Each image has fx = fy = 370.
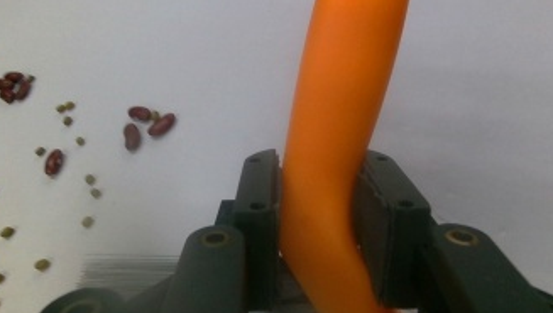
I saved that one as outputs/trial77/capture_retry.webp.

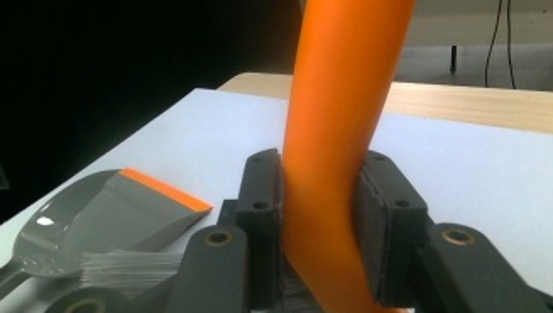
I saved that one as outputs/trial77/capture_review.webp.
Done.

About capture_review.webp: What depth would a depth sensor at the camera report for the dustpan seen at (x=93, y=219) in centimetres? 40.7 centimeters
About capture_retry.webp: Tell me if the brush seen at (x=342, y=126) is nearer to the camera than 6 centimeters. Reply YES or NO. NO
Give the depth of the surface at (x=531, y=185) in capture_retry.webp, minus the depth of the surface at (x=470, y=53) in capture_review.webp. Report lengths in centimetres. -155.7 centimeters
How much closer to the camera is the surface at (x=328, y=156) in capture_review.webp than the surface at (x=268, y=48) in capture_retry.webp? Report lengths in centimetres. 13.2 centimeters
